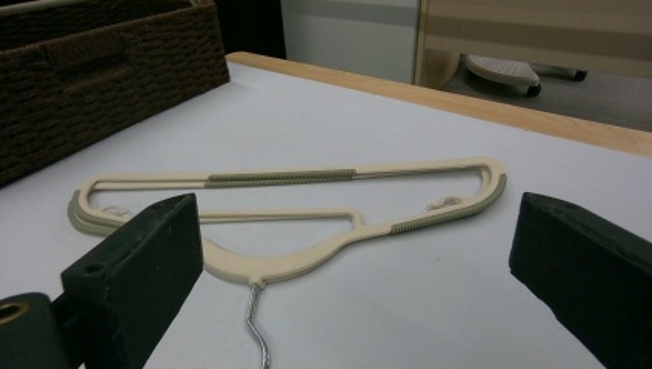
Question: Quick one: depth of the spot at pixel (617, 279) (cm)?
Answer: 6.5 cm

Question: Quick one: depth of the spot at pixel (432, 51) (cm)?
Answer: 153.4 cm

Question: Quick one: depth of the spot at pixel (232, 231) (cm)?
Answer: 28.7 cm

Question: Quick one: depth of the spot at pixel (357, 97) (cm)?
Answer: 46.4 cm

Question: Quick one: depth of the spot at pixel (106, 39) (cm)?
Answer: 39.0 cm

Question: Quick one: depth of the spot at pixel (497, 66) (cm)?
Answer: 171.6 cm

